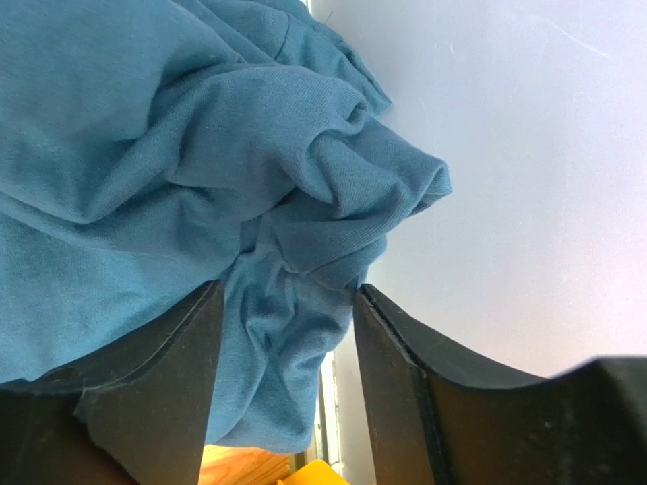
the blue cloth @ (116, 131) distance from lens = 141 mm
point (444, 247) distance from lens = 232 mm
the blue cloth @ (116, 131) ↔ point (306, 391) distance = 127 mm
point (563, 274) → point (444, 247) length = 61 mm
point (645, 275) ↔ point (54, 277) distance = 208 mm
